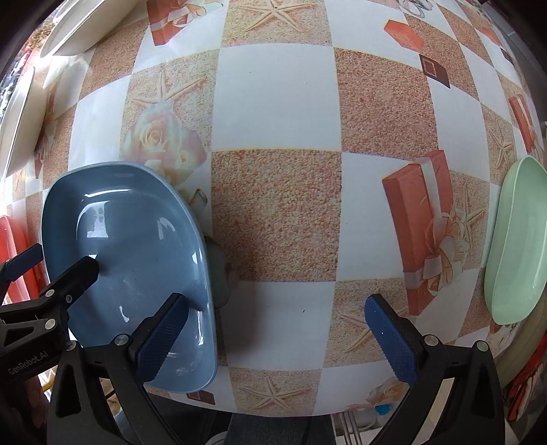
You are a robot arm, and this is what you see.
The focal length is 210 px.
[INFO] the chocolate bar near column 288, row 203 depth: Chocolate bar not visible
[INFO] blue plate pixel: column 136, row 259
